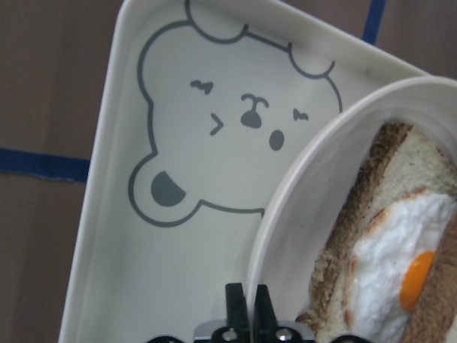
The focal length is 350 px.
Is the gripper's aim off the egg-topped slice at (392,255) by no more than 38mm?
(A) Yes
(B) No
B

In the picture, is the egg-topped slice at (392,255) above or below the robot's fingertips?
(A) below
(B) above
B

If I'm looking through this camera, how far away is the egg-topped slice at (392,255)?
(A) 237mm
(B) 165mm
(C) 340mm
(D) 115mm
B

